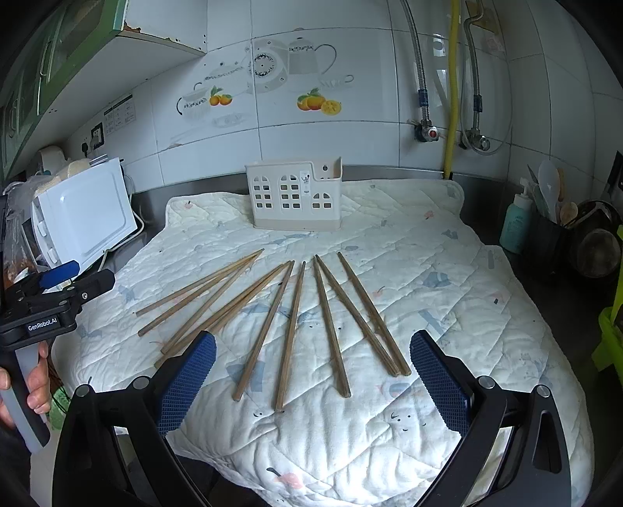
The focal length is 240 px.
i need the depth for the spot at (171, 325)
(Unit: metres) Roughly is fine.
~0.27 metres.
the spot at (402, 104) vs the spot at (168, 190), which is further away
The spot at (168, 190).
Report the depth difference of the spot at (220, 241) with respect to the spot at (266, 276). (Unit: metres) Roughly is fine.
~0.13 metres.
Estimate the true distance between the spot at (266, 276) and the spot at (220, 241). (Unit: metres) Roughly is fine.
~0.19 metres.
